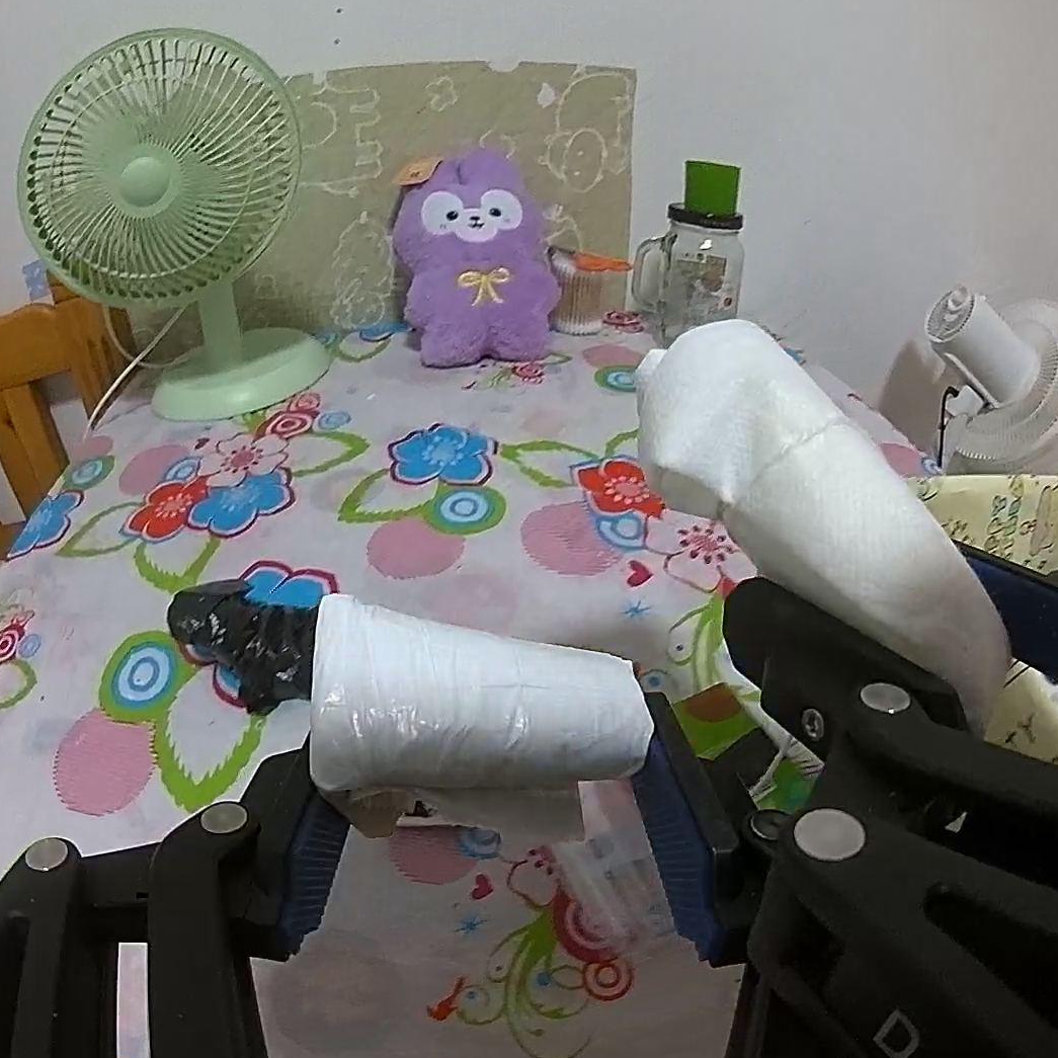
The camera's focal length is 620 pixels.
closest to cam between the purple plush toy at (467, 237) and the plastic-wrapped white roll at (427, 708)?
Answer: Looking at the purple plush toy at (467, 237) and the plastic-wrapped white roll at (427, 708), what sits nearer the lens is the plastic-wrapped white roll.
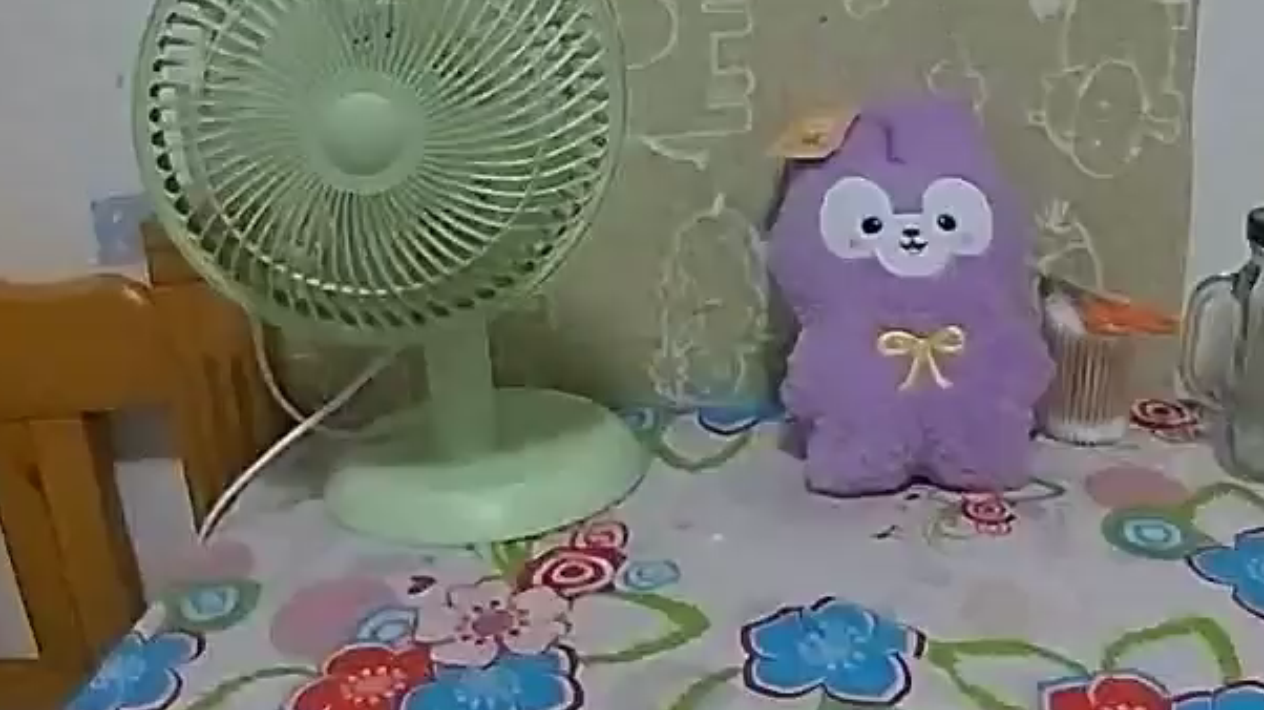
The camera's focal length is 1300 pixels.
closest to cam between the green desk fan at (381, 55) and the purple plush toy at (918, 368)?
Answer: Looking at the green desk fan at (381, 55) and the purple plush toy at (918, 368), what sits nearer the lens is the green desk fan.
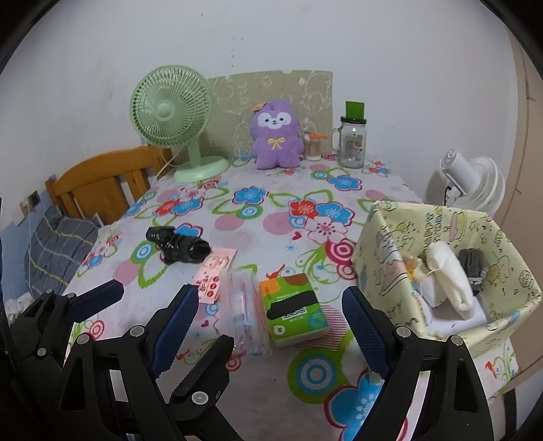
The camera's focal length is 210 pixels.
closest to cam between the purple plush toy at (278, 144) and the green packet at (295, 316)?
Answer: Looking at the purple plush toy at (278, 144) and the green packet at (295, 316), what sits nearer the lens is the green packet.
